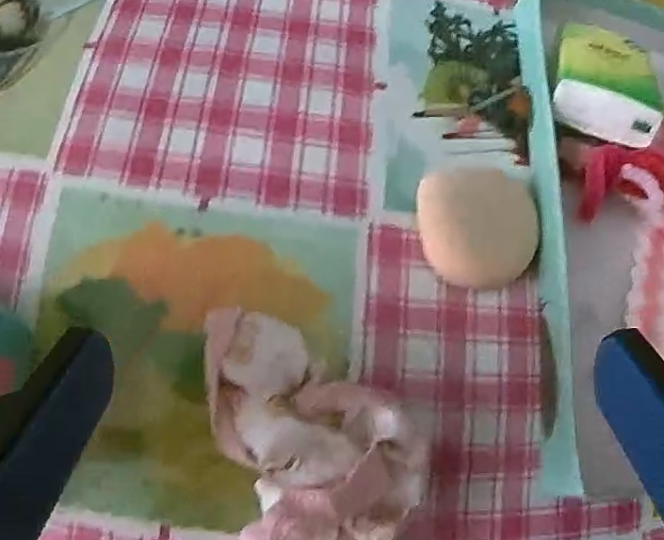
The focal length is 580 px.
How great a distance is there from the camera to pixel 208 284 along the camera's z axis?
20.1cm

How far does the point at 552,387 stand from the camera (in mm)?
196

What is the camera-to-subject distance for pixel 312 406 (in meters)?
0.172

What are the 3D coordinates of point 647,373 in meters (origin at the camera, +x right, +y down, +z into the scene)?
(0.054, 0.020, 0.090)

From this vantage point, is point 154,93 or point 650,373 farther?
point 154,93

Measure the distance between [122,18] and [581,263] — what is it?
0.225m

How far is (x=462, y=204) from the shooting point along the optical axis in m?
0.212

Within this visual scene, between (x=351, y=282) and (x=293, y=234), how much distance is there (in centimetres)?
2.8

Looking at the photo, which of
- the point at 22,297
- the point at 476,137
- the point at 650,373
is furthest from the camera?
the point at 476,137

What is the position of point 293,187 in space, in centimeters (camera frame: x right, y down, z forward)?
(-1.5, -3.1, 21.7)

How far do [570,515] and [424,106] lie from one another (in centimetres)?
18.0

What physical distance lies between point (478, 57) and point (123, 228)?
0.578ft

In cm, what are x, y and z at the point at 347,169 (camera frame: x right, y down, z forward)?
(0.6, -3.9, 22.3)

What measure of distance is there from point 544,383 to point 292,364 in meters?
0.101

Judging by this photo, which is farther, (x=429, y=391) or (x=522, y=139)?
(x=522, y=139)

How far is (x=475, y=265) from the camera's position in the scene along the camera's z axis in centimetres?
20.8

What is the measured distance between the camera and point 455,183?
0.215m

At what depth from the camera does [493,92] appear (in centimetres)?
24.7

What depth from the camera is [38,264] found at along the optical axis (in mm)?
192

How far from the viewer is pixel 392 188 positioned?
0.224 meters

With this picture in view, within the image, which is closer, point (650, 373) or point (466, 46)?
point (650, 373)

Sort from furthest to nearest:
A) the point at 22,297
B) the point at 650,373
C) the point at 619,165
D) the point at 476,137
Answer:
the point at 476,137 → the point at 619,165 → the point at 22,297 → the point at 650,373

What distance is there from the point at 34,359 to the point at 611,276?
228 millimetres
